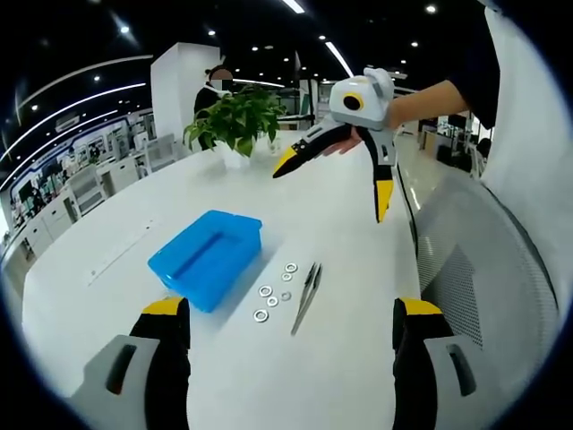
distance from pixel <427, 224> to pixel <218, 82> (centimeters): 167
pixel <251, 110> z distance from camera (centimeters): 57
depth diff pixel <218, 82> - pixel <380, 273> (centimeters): 94
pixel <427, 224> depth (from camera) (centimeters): 33
